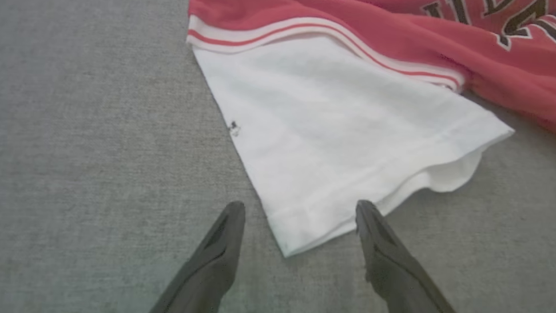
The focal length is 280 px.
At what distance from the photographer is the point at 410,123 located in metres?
0.130

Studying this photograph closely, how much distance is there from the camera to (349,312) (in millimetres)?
98

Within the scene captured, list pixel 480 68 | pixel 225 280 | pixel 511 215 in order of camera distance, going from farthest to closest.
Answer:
1. pixel 480 68
2. pixel 511 215
3. pixel 225 280

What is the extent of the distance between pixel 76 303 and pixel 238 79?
11.4 centimetres

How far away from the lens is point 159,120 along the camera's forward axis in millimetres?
132

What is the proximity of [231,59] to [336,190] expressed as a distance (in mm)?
88

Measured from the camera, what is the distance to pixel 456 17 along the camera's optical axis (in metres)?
0.182

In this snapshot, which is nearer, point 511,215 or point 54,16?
point 511,215

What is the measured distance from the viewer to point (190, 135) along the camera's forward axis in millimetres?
129

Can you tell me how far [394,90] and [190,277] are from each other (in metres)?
0.120

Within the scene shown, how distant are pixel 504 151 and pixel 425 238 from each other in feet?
0.267

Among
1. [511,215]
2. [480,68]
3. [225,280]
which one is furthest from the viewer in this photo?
[480,68]

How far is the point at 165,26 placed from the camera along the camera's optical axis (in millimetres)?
170

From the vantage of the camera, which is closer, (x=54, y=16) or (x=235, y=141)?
(x=235, y=141)

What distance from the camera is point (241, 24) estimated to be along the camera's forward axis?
0.163 m

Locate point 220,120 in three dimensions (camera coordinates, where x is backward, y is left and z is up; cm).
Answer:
(-13.6, 2.7, 1.7)

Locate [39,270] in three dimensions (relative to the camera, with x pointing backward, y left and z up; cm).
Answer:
(-9.5, 8.2, -3.9)

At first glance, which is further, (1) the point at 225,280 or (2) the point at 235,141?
(2) the point at 235,141

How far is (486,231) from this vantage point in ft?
0.397

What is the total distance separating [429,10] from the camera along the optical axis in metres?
0.176

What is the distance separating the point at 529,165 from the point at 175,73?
200 millimetres

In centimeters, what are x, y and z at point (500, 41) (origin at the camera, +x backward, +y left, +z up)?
(-17.0, -14.0, 7.3)

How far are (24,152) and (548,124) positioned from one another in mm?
265
